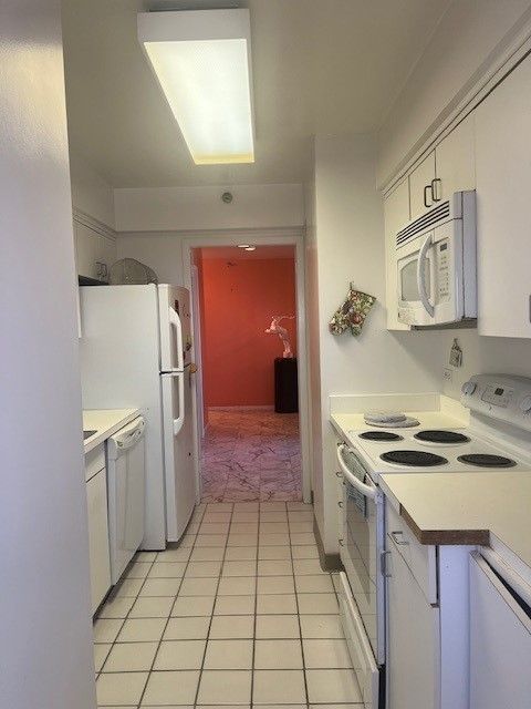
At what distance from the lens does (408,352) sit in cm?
268

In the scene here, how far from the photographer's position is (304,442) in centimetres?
374

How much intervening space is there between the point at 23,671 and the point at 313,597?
1779 millimetres

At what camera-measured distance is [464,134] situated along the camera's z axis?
1.62 m

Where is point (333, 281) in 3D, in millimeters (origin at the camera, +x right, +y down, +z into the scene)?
(373, -397, 2652)

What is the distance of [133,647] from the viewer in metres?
2.09

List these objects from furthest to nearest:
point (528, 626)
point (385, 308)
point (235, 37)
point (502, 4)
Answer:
point (385, 308) → point (235, 37) → point (502, 4) → point (528, 626)

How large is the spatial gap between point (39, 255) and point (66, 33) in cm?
114

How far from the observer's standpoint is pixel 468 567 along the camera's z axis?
111cm

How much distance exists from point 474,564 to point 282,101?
204 cm

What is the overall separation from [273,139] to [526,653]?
2.55m

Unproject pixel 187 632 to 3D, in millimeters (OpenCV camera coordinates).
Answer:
(-352, 1252, 2184)

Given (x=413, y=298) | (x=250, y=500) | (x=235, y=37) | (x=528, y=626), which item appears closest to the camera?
(x=528, y=626)

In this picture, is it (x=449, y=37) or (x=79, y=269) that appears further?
(x=79, y=269)

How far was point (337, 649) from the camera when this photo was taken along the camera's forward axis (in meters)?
2.03

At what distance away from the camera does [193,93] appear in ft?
6.55

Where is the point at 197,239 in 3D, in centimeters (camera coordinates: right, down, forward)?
(-51, -86, 363)

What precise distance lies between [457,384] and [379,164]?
1213mm

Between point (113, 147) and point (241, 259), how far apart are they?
15.1 ft

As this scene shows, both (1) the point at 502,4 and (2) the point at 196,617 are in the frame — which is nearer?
(1) the point at 502,4

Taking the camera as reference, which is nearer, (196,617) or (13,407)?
(13,407)

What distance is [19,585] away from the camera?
2.99ft

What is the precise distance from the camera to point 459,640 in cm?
109
